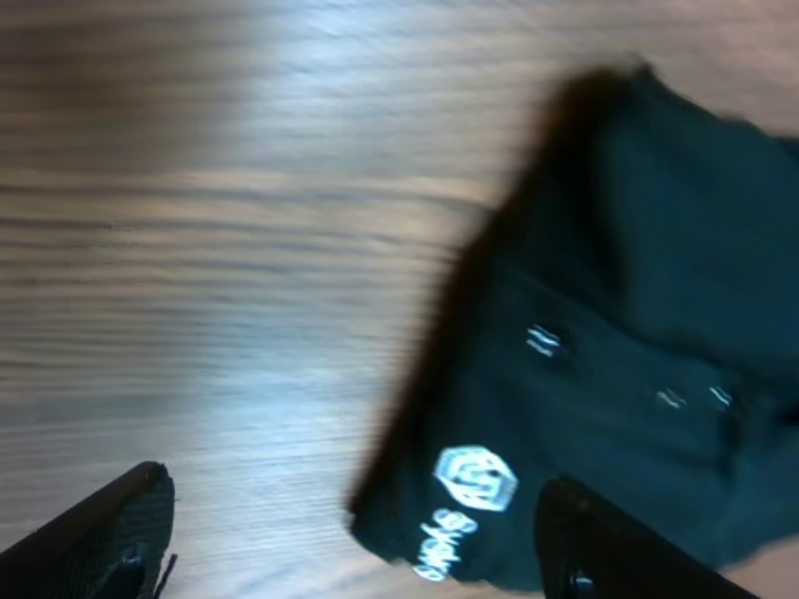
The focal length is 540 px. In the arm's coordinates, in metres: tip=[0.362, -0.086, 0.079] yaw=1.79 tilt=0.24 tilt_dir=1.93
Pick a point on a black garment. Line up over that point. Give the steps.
Black garment: pixel (658, 366)
Where the gripper would land: (291, 295)
Gap right in the image ≈ 0.109 m
Gap up in the image ≈ -0.016 m
Image right, in the arm's axes = (cos(yaw), sin(yaw)) = (cos(1.79), sin(1.79)) = (-0.217, 0.976)
Image up, in the arm's axes = (-sin(yaw), cos(yaw)) = (-0.976, -0.217)
Move = gap right * image right + gap up * image up = 0.109 * (-0.217, 0.976) + (-0.016) * (-0.976, -0.217) = (-0.008, 0.110) m
New position = tip + move = (0.362, -0.086) + (-0.008, 0.110) = (0.354, 0.024) m
Length of the move = sqrt((-0.008)^2 + 0.110^2) = 0.110 m
Lined up before the move (within 0.02 m)? 0.110 >= 0.02, so no
